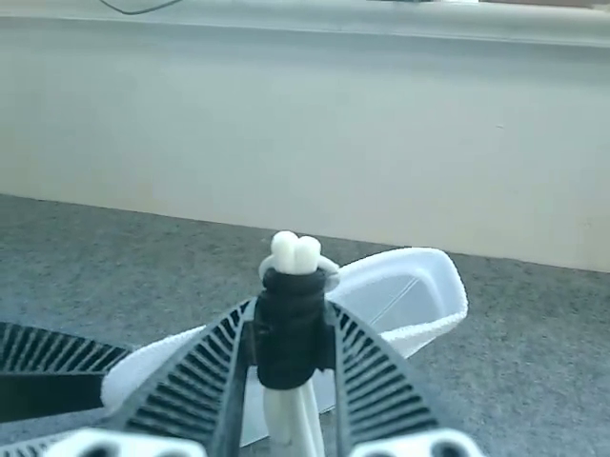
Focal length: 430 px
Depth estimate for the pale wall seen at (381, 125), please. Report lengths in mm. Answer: 476 millimeters
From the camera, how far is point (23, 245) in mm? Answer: 518 millimeters
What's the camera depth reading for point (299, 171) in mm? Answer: 522 millimeters
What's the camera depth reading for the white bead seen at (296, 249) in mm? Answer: 110 millimeters
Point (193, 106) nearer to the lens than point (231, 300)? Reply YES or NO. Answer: NO
